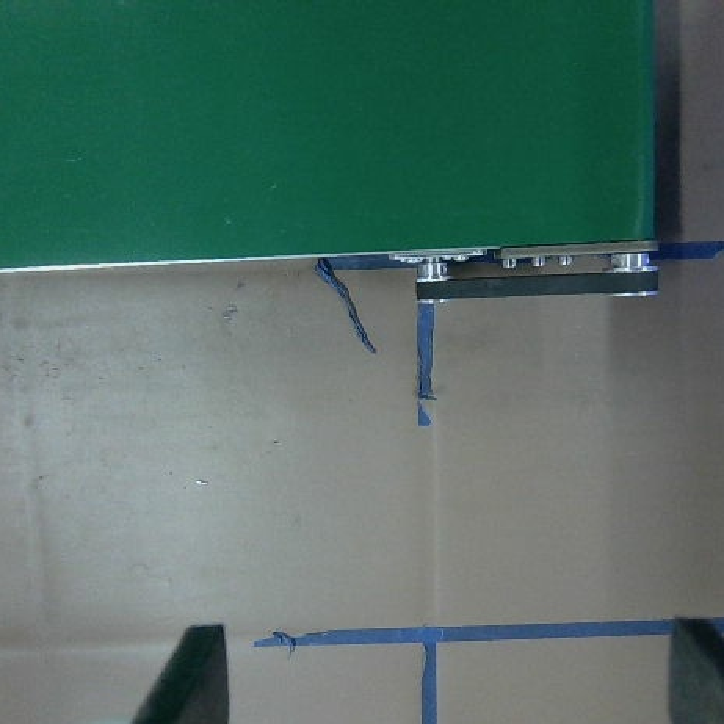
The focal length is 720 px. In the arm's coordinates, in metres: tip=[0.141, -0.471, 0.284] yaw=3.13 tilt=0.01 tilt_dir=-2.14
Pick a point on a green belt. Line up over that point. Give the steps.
Green belt: at (262, 126)
Spot straight below the gripper: (410, 430)
Offset right in the image ≈ -0.071 m
Offset up in the image ≈ 0.164 m
Image right, in the arm's axes = (cos(yaw), sin(yaw)) = (cos(3.13), sin(3.13)) = (-1.000, 0.012)
Image up, in the arm's axes = (-sin(yaw), cos(yaw)) = (-0.012, -1.000)
Move = offset right * image right + offset up * image up = -0.071 * (-1.000, 0.012) + 0.164 * (-0.012, -1.000) = (0.069, -0.165) m
New position = tip + move = (0.141, -0.471) + (0.069, -0.165) = (0.210, -0.636) m
Distance to move = sqrt(0.069^2 + (-0.165)^2) = 0.179 m
Lined up before the move (within 0.02 m)? 0.179 >= 0.02, so no
